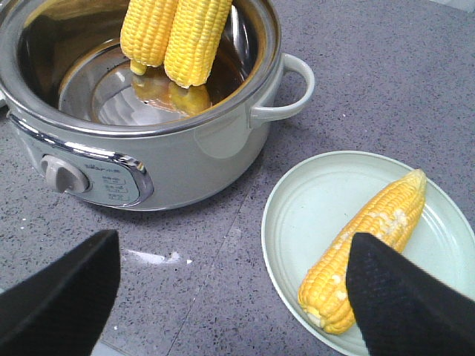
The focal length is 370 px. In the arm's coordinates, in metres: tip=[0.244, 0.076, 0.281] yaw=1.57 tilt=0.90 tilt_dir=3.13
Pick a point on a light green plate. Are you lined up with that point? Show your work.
Light green plate: pixel (317, 196)
Going straight down, the gripper lands at: (227, 333)
Offset right in the image ≈ 0.089 m
Offset up in the image ≈ 0.129 m
Image right, in the arm's axes = (cos(yaw), sin(yaw)) = (cos(1.57), sin(1.57)) = (0.001, 1.000)
Image up, in the arm's axes = (-sin(yaw), cos(yaw)) = (-1.000, 0.001)
Move = offset right × image right + offset up × image up = 0.089 × (0.001, 1.000) + 0.129 × (-1.000, 0.001) = (-0.129, 0.089) m
Target = tip + move = (0.244, 0.076) + (-0.129, 0.089) = (0.115, 0.165) m
Length of the move = √((-0.129)² + 0.089²) = 0.157 m
Lined up (within 0.02 m)? 0.157 ≥ 0.02, so no
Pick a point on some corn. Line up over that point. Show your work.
Corn: pixel (200, 18)
Going straight down, the gripper lands at: (227, 333)
Offset right in the image ≈ -0.032 m
Offset up in the image ≈ 0.250 m
Image right, in the arm's axes = (cos(yaw), sin(yaw)) = (cos(1.57), sin(1.57)) = (0.001, 1.000)
Image up, in the arm's axes = (-sin(yaw), cos(yaw)) = (-1.000, 0.001)
Move = offset right × image right + offset up × image up = -0.032 × (0.001, 1.000) + 0.250 × (-1.000, 0.001) = (-0.250, -0.032) m
Target = tip + move = (0.244, 0.076) + (-0.250, -0.032) = (-0.006, 0.044) m
Length of the move = √((-0.250)² + (-0.032)²) = 0.252 m
Lined up before the move (within 0.02 m)? 0.252 ≥ 0.02, so no
